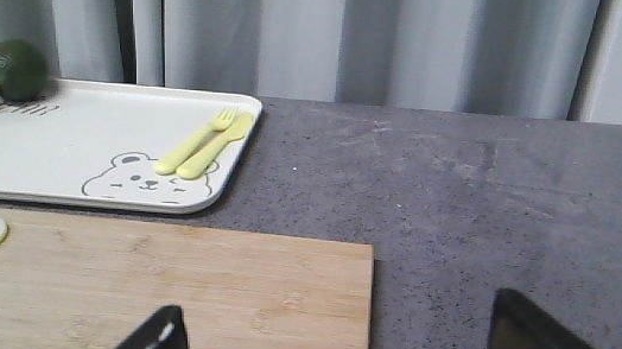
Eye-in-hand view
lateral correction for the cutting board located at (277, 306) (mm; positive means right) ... -41
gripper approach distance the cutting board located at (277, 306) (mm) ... 232
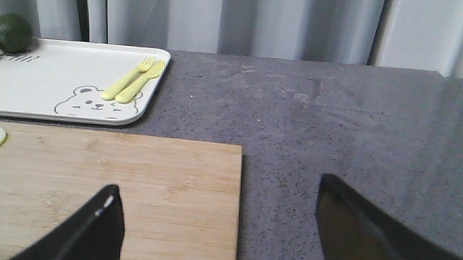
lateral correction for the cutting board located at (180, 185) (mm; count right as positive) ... -41
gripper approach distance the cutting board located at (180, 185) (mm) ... 232
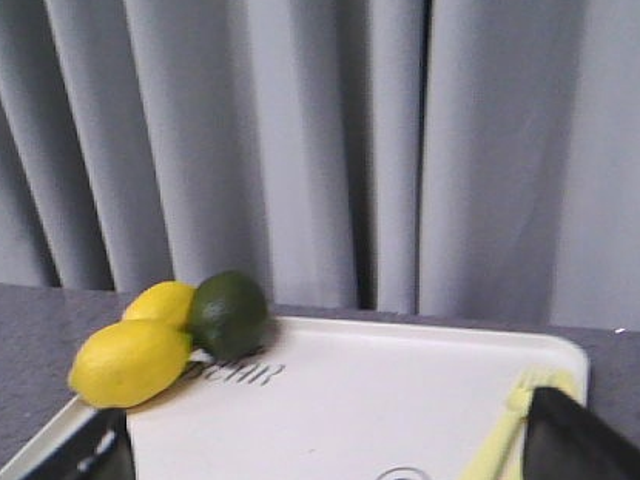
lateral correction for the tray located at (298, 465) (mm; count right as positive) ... -19
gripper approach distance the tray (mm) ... 325
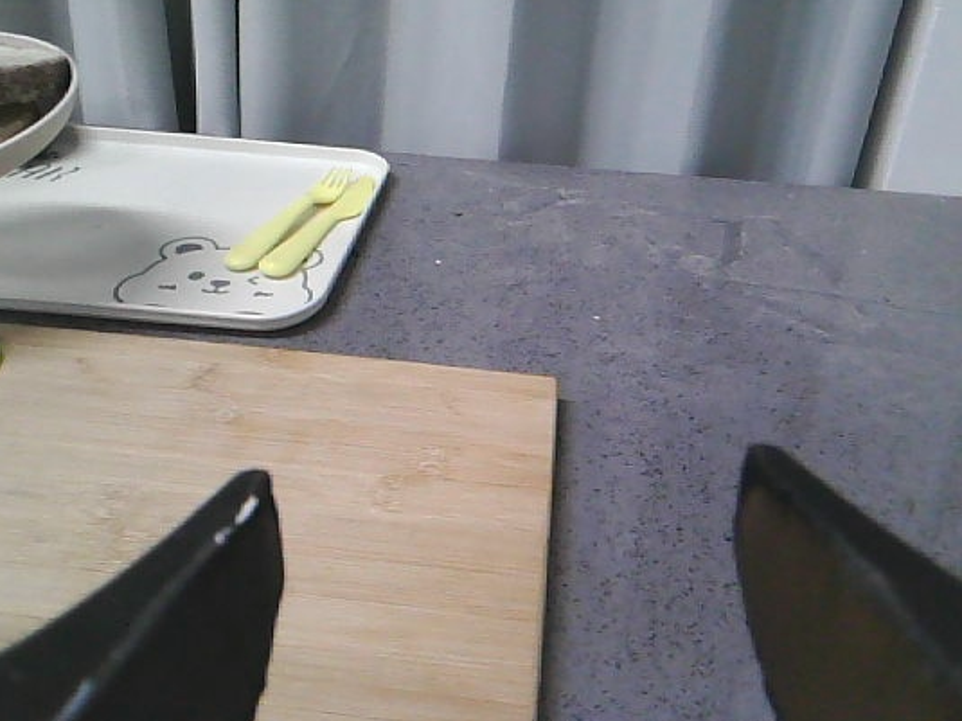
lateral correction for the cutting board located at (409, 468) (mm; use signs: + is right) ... -43
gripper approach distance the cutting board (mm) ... 233
